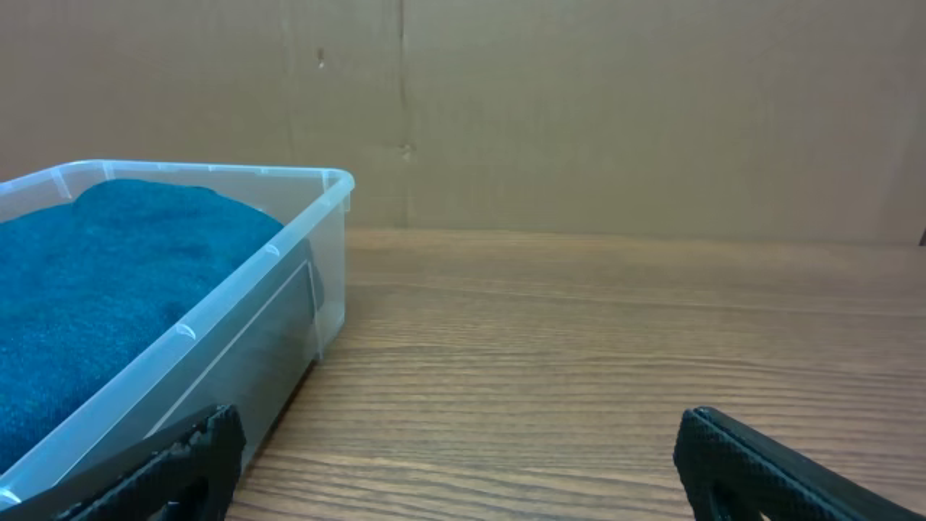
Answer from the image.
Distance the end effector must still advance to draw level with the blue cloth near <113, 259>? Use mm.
Counting only the direction the gripper points, the blue cloth near <113, 259> is ahead of the jaw tips by 199 mm.

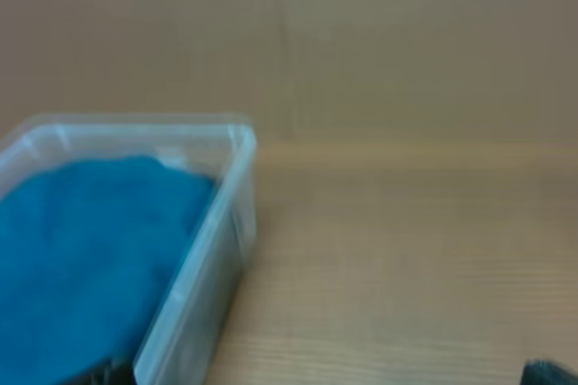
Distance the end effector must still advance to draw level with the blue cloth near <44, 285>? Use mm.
Counting only the direction the gripper points, the blue cloth near <44, 285> is ahead of the jaw tips by 205 mm.

